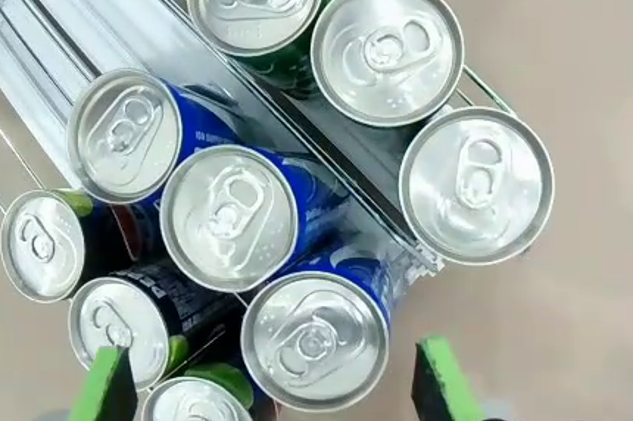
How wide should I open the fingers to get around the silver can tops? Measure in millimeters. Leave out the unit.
51
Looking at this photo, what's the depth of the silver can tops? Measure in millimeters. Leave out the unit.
184
